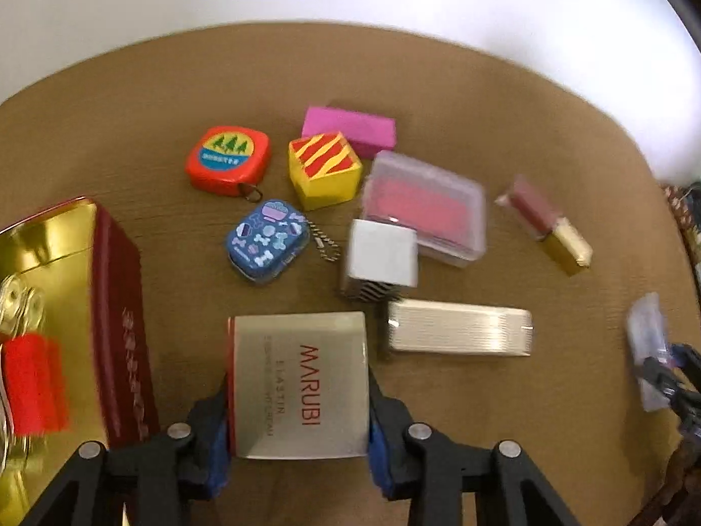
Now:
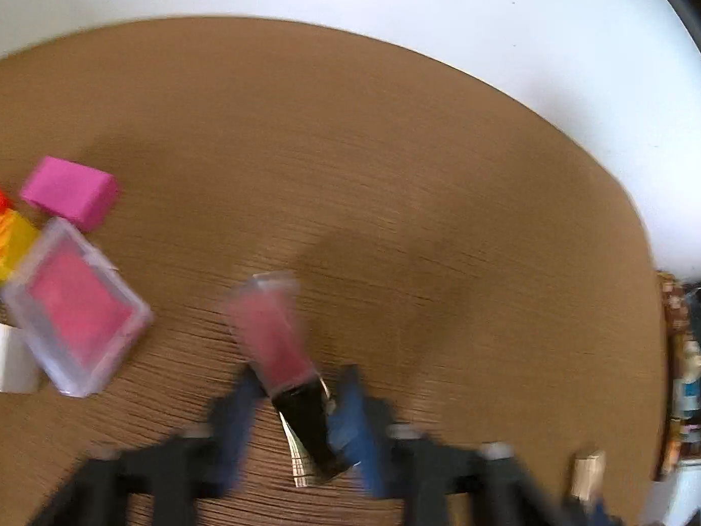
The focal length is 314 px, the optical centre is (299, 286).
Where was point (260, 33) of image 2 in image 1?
[382, 38]
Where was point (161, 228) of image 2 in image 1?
[437, 156]
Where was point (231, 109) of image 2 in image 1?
[419, 90]
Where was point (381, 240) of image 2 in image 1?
[532, 160]
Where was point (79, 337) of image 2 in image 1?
[453, 211]
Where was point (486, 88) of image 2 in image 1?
[521, 68]
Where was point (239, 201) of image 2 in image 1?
[467, 142]
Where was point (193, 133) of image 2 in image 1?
[410, 103]
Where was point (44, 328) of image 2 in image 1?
[422, 211]
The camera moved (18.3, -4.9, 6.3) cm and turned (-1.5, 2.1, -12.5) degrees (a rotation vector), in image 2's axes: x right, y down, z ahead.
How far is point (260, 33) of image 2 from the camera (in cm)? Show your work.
In image 1: (382, 38)
Lens distortion: too large to triangulate
Depth ≈ 20.6 cm
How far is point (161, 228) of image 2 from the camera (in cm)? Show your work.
In image 1: (437, 156)
Lens distortion: too large to triangulate
Depth ≈ 14.3 cm
